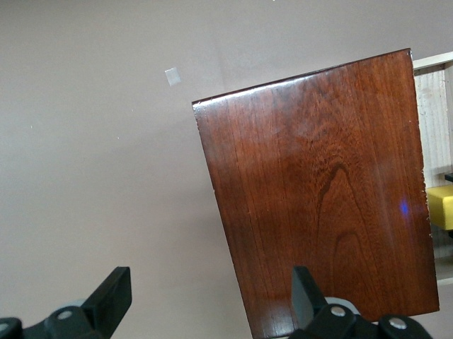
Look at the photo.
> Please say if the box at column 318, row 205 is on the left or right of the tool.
From the hand's current position, the box at column 318, row 205 is to the right.
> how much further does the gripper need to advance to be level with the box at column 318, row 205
The approach depth from the fingertips to the box at column 318, row 205 is about 18.2 cm.
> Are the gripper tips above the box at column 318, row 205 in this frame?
No.
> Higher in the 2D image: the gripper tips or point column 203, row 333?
In the 2D image, the gripper tips appear higher than point column 203, row 333.
